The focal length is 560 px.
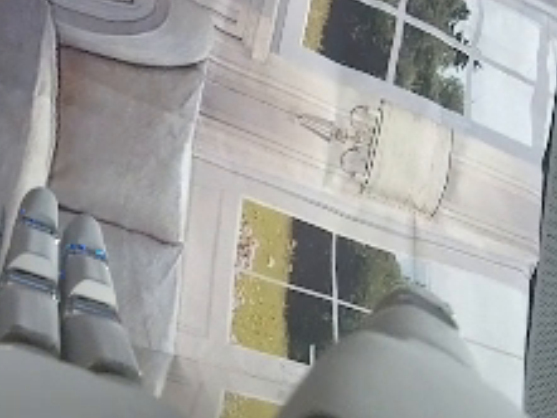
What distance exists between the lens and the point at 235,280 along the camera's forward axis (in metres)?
0.58

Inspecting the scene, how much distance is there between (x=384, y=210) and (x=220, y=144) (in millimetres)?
225

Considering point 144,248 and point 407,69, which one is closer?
point 144,248

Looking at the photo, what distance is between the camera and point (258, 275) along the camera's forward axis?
0.60 meters

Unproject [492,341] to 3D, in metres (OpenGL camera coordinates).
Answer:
(0.236, -0.145, -0.764)

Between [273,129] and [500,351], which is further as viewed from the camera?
[500,351]

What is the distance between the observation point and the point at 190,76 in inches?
23.83

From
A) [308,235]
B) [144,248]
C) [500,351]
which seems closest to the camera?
[144,248]

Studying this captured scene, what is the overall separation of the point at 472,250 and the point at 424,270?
3.31 inches

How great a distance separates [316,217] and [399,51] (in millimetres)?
235

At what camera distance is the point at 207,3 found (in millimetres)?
626

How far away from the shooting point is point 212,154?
610 millimetres

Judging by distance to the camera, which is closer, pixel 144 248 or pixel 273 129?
pixel 144 248

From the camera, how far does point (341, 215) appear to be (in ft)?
2.28

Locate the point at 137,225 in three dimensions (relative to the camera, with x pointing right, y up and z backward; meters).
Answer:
(-0.136, -0.015, -0.529)

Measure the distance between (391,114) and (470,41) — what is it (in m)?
0.17

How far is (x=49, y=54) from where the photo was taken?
1.694ft

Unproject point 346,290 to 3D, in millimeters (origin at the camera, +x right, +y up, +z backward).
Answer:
(67, -84, -666)

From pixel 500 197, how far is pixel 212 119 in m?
0.40

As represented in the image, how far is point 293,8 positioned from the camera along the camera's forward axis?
68.8 cm

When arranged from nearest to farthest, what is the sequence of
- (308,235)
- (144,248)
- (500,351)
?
(144,248) → (308,235) → (500,351)

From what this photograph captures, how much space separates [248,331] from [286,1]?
356 millimetres

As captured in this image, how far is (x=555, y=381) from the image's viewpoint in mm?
1424
